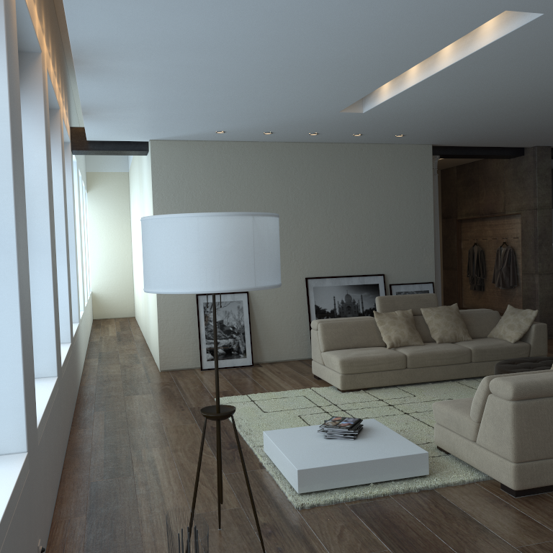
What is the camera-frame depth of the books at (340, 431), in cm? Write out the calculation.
Edge pixels: (317, 430), (363, 427)
True size across the line of sight ≈ 33.8 cm
Size in the image = √((363 − 317)² + (430 − 427)²) = 46 px
Focal length ≈ 640 px
Depth = focal length × true size ÷ size in the image = 640 × 33.8 ÷ 46 = 470.3 cm
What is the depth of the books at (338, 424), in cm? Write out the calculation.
Edge pixels: (322, 424), (360, 424)
True size across the line of sight ≈ 28.4 cm
Size in the image = 360 − 322 = 38 px
Depth = focal length × true size ÷ size in the image = 640 × 28.4 ÷ 38 = 478.3 cm
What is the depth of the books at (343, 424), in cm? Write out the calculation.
Edge pixels: (321, 424), (361, 425)
True size across the line of sight ≈ 29.5 cm
Size in the image = √((361 − 321)² + (425 − 424)²) = 40 px
Depth = focal length × true size ÷ size in the image = 640 × 29.5 ÷ 40 = 472.0 cm
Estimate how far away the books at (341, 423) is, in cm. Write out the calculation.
Edge pixels: (324, 422), (361, 424)
True size across the line of sight ≈ 27.2 cm
Size in the image = √((361 − 324)² + (424 − 422)²) = 37 px
Depth = focal length × true size ÷ size in the image = 640 × 27.2 ÷ 37 = 470.5 cm
